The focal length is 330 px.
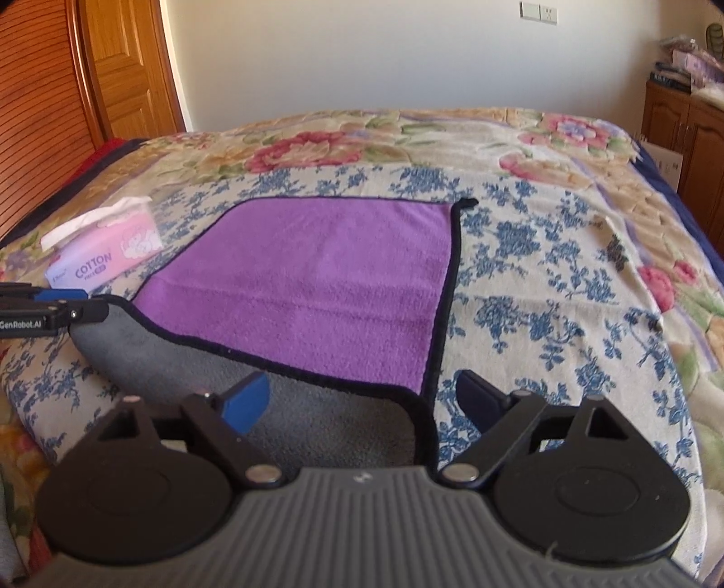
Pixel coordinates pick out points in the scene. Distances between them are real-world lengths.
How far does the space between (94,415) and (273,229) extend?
0.251m

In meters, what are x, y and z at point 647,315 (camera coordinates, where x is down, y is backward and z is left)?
(0.016, -0.193, -0.223)

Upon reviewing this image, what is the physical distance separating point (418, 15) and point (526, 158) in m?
1.125

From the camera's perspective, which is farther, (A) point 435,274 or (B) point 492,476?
(A) point 435,274

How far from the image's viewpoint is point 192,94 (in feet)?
4.916

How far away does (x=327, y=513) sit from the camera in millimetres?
46

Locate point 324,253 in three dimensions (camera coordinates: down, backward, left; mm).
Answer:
(-38, -295, 35)

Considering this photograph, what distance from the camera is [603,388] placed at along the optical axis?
165mm

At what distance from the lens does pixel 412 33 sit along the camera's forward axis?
1123mm

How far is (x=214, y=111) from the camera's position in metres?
1.565

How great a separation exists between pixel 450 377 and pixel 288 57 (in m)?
1.694

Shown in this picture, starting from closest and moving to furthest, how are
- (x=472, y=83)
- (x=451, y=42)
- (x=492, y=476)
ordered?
(x=492, y=476) < (x=451, y=42) < (x=472, y=83)

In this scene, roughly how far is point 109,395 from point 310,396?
165 mm

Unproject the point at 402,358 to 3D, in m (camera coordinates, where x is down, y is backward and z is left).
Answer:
(0.037, -0.200, -0.023)

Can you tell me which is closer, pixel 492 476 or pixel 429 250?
pixel 492 476

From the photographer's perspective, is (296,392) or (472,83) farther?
(472,83)

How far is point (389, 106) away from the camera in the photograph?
4.598 ft

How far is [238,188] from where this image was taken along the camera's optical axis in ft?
1.541

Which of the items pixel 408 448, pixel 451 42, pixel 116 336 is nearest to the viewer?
pixel 408 448

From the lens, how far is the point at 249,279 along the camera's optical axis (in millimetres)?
275

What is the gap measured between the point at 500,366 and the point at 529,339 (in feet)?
0.109

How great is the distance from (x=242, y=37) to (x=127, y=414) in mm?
1861

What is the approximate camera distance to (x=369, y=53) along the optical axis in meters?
1.229
